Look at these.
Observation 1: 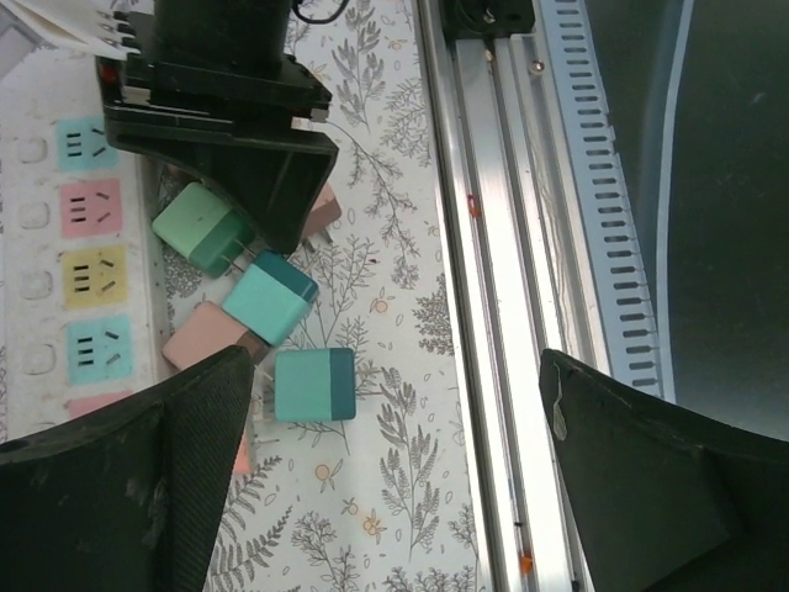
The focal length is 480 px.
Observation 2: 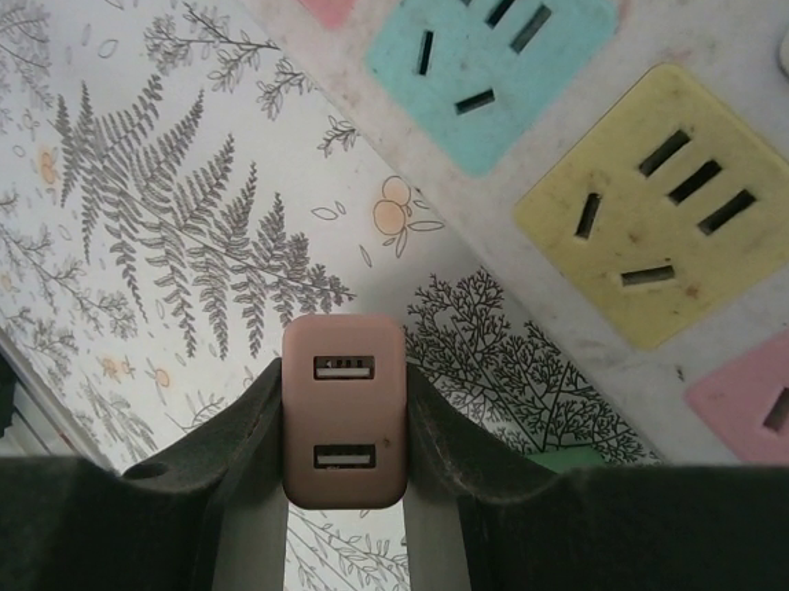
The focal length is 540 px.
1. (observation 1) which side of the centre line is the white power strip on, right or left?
Left
